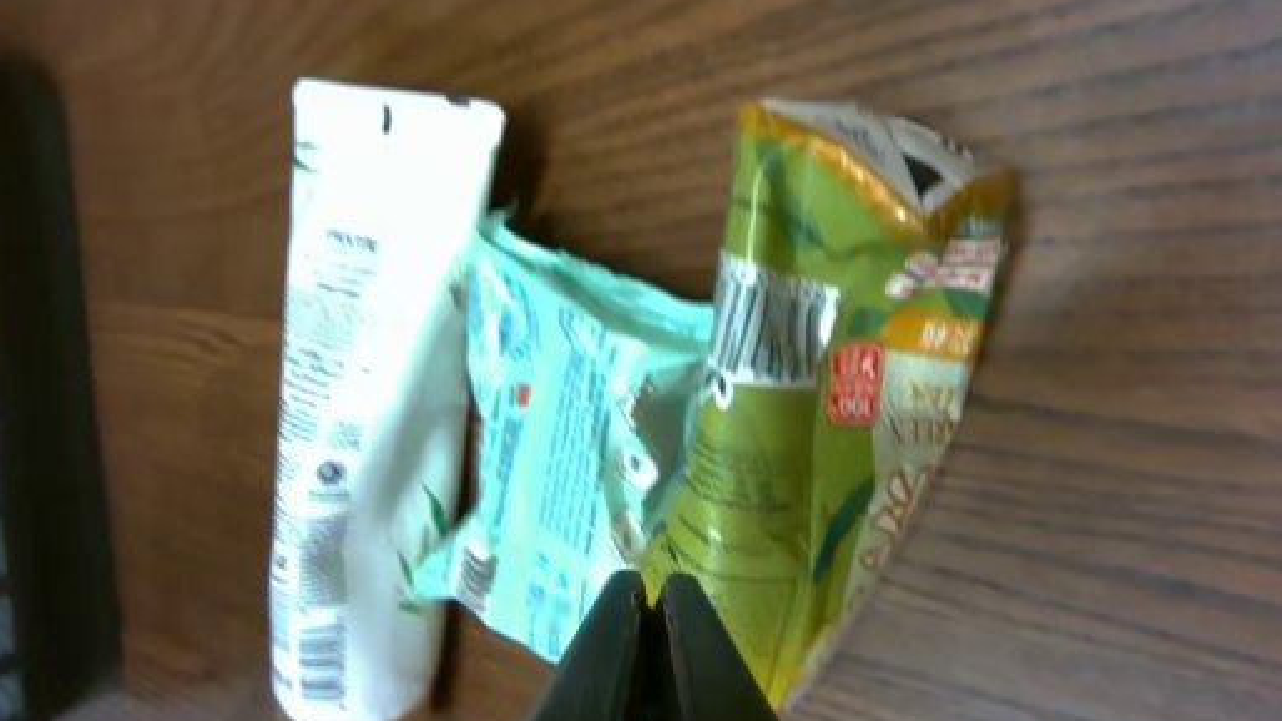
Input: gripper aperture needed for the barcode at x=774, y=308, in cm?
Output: Probably around 1.9cm.
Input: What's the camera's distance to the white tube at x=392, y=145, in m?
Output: Approximately 0.218m.
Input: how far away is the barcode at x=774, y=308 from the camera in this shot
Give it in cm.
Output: Looks like 13.1cm.
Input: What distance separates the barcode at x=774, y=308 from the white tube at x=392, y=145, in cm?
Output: My estimate is 13.3cm.
